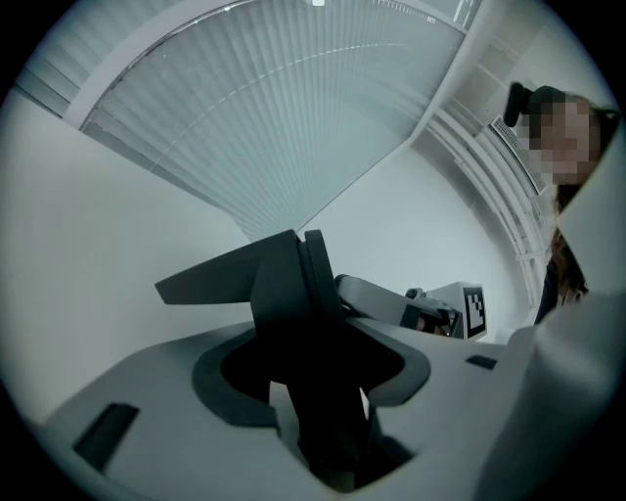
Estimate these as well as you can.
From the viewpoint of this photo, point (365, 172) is 106.0 cm away.
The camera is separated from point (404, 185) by 125.5 cm.
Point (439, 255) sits 114.2 cm from the camera.
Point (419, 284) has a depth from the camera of 111.2 cm.
